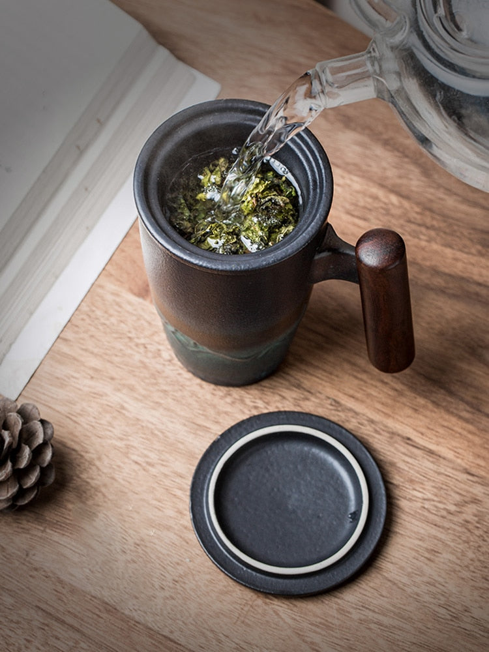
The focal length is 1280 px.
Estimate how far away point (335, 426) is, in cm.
62.2
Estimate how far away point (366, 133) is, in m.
0.695
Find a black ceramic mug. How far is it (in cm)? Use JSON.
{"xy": [265, 281], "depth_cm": 54.5}
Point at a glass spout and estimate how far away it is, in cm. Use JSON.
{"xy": [345, 79], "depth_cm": 54.2}
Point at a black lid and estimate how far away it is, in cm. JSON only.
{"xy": [288, 503], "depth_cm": 61.4}
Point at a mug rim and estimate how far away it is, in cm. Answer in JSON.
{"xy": [216, 259], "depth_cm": 53.4}
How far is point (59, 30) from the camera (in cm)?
66.2
